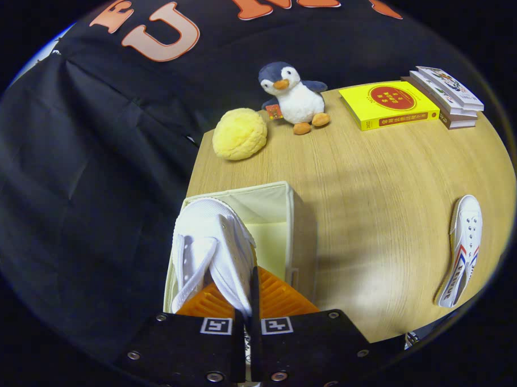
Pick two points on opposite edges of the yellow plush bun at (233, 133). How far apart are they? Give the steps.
Real span ~ 14.2 cm
Edge pixels: (213, 133), (266, 133)
Span in pixels = 266 - 213 = 53 px
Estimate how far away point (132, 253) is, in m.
0.70
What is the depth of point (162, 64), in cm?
53.7
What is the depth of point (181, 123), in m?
0.89
